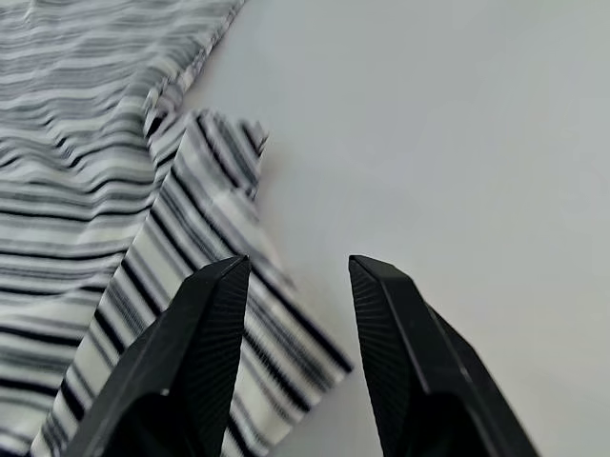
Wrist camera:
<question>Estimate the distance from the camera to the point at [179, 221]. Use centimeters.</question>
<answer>Around 14.2 cm.</answer>
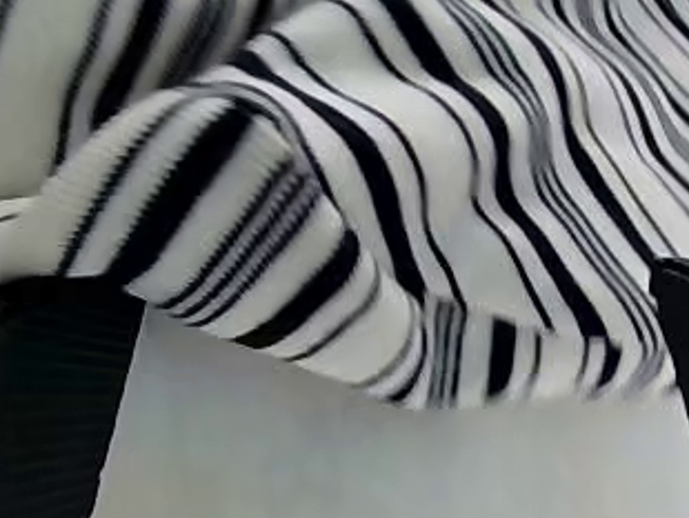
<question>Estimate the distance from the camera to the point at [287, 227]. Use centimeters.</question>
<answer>Around 7.9 cm.</answer>
